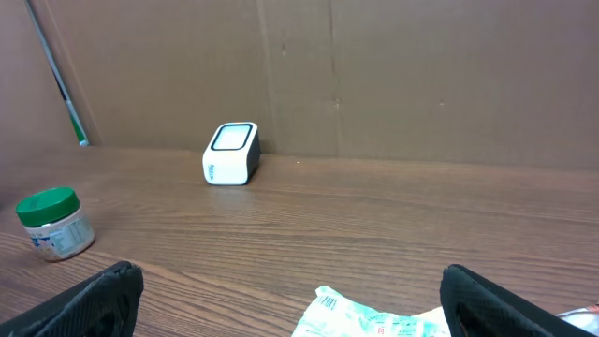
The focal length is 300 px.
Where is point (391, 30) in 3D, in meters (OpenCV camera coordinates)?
(0.164, -0.236, 0.522)

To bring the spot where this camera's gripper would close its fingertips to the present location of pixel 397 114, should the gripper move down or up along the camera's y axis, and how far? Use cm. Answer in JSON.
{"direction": "up", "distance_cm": 13.5}

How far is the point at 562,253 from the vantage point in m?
0.343

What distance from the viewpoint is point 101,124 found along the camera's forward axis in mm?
902

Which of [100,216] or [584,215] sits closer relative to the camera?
[584,215]

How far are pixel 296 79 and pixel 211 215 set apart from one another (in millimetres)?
320

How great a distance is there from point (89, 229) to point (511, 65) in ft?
2.297

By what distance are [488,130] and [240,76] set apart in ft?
1.639

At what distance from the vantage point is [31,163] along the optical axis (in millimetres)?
831

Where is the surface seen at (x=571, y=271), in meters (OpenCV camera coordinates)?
(0.291, 0.110, 0.320)

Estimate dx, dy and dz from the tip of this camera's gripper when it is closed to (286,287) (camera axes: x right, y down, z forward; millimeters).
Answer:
(-11, 100, 243)

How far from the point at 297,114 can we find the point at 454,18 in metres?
0.330

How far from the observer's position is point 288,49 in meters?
0.600

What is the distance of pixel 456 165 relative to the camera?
0.567 meters

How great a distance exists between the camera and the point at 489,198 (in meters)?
0.456

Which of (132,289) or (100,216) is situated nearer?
(132,289)

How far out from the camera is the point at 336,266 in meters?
0.361

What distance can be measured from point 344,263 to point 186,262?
0.665 feet

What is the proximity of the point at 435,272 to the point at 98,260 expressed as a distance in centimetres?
43.3

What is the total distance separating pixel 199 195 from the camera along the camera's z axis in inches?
22.13

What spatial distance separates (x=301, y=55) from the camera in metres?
0.597

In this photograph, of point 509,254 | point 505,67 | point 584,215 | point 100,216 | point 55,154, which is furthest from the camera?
point 55,154

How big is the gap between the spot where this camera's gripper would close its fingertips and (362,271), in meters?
0.279

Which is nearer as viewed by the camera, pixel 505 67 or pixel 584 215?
pixel 584 215

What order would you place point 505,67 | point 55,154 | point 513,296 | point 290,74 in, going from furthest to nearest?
point 55,154 > point 290,74 > point 505,67 > point 513,296

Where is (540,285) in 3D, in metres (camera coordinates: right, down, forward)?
(0.249, 0.121, 0.308)

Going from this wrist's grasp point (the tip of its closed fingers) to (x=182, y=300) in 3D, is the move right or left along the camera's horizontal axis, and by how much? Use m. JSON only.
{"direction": "left", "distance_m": 0.126}
